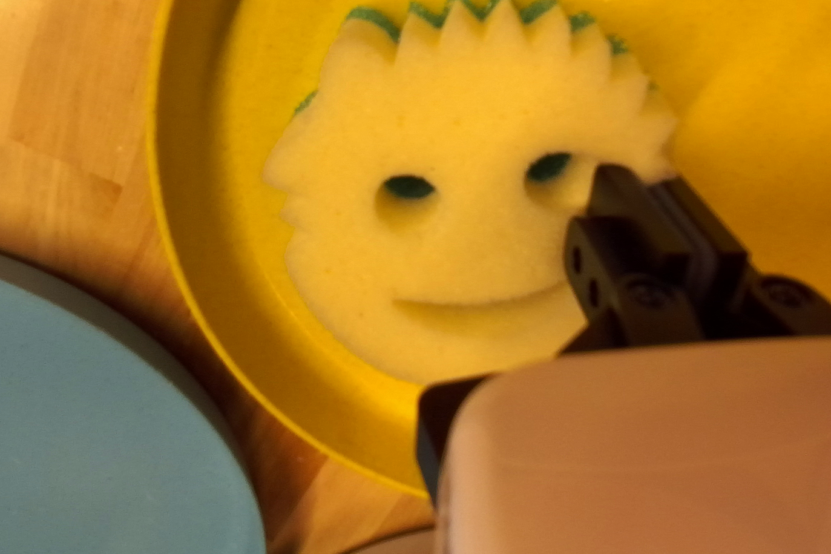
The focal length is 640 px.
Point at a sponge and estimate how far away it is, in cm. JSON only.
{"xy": [457, 128], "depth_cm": 14.7}
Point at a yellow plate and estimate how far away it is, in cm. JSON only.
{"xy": [780, 3], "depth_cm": 16.7}
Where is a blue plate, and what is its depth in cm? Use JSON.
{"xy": [13, 432], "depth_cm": 24.2}
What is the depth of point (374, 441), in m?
0.223
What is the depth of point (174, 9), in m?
0.148
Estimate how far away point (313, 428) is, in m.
0.212
